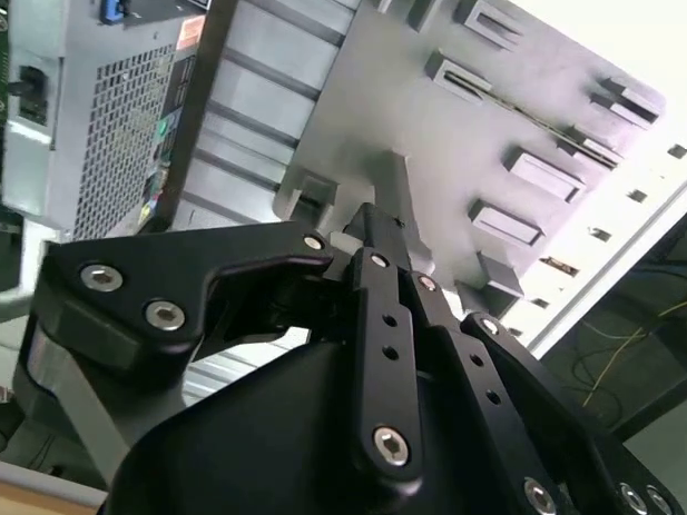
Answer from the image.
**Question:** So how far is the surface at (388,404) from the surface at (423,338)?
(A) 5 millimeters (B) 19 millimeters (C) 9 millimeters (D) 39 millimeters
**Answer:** (D) 39 millimeters

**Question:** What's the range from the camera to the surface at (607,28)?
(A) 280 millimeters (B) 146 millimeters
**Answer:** (A) 280 millimeters

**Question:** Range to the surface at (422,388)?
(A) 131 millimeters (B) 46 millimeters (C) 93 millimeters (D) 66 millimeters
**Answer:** (C) 93 millimeters

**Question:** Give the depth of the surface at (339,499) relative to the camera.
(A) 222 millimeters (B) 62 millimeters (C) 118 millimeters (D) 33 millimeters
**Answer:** (B) 62 millimeters

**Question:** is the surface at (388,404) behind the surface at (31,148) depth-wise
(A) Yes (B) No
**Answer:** (B) No

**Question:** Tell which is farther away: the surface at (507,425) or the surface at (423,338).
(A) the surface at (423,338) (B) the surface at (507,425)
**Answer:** (A) the surface at (423,338)

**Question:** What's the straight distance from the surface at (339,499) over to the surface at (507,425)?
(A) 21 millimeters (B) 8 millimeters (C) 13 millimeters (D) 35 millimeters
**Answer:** (D) 35 millimeters

